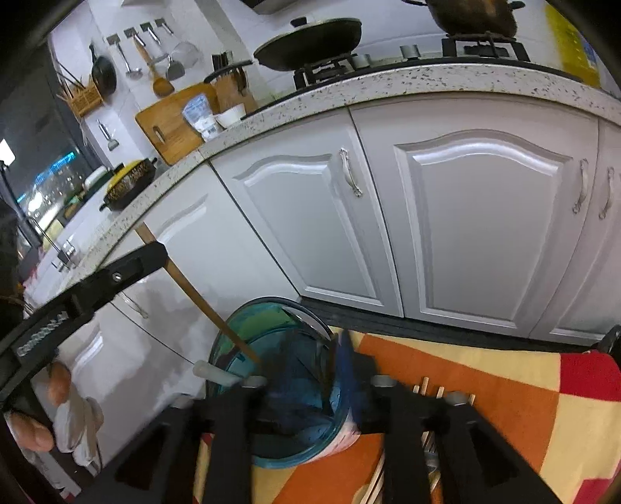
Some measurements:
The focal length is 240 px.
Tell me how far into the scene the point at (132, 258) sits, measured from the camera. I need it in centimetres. 10.9 cm
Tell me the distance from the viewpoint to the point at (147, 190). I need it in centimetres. 45.2 cm
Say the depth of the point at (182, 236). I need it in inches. 22.8 in
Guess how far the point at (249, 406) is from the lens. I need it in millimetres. 68 mm
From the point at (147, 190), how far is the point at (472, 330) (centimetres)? 101.5 cm
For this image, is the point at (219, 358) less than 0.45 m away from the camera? Yes
